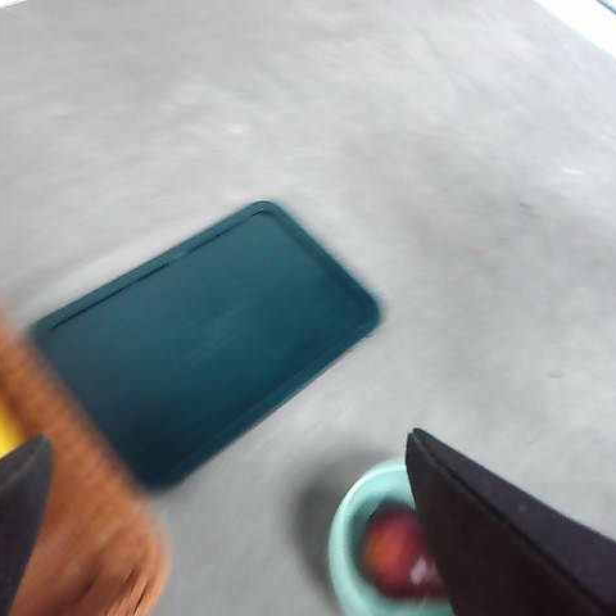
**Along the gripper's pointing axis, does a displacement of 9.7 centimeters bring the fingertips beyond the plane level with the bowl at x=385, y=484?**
no

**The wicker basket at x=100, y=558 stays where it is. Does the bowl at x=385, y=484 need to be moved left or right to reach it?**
left

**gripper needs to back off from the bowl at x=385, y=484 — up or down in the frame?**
up

